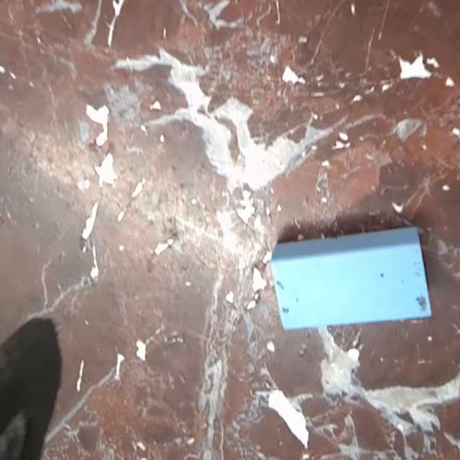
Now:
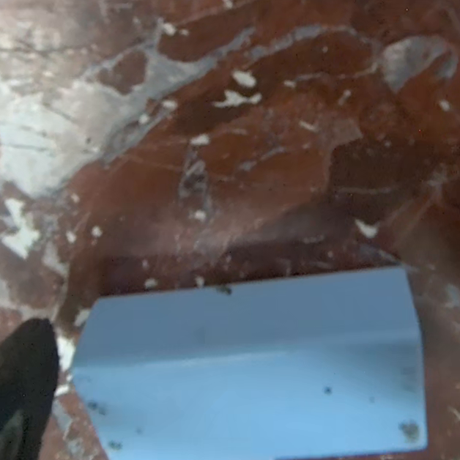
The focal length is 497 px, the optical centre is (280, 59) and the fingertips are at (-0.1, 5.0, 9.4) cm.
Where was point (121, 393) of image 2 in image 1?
[288, 275]
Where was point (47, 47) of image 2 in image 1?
[269, 124]
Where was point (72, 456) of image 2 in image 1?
[253, 352]
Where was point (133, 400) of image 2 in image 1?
[294, 280]
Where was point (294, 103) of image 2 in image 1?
[363, 147]
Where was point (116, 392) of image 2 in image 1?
[286, 275]
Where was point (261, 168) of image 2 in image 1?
[350, 177]
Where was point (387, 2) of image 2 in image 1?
[396, 105]
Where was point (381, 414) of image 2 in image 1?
[407, 290]
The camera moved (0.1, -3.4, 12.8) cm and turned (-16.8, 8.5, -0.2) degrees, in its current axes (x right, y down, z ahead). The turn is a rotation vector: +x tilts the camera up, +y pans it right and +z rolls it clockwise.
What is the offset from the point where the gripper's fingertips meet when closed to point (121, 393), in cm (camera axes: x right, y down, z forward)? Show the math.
Match in image 1: (288, 275)
Lens distortion: small
Corrected for the turn = (288, 275) rotated by (16.8, -8.5, 0.2) degrees = (215, 118)
Shift in y = 118 − 393 = -275 px
Pixels from centre = 118 − 59 = 59 px
Depth = (focal length × move down − pixels from centre × move ahead) / shift = (497 × (-3.4) − 59 × 12.8) / (-275) = (-1689.8 − 755.2) / (-275) = -2445 / (-275) = 8.9 cm
Right of the camera ≈ -2.8 cm
Down from the camera ≈ 5.6 cm
From the fingertips = (right, down, depth) − fingertips = (-2.8, 5.6, 8.9) − (-0.1, 5.0, 9.4) = (-2.7, 0.6, -0.5) cm
If I closed now, would that point be between the fingertips? maybe
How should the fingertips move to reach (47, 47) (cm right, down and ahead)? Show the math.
Match in image 1: (269, 124)
Lens distortion: small
Corrected for the turn = (269, 124) rotated by (16.8, -8.5, 0.2) degrees = (194, -23)
Shift in x = 194 − 47 = 147 px
Pixels from centre = 194 − 280 = -86 px
Depth = (focal length × move right − pixels from centre × move ahead) / shift = (497 × 0.1 − (-86) × 12.8) / 147 = (49.7 − (-1100.8)) / 147 = 1150.5 / 147 = 7.8 cm
Right of the camera = (x − centre x) × depth / focal length = (47 − 280) × 7.8 / 497 = -3.7 cm
Down from the camera = (y − centre y) × depth / focal length = (47 − 59) × 7.8 / 497 = -0.2 cm
From the fingertips = (right, down, depth) − fingertips = (-3.7, -0.2, 7.8) − (-0.1, 5.0, 9.4) = (-3.6, -5.2, -1.6) cm
If I closed now, would that point be between the fingertips? no
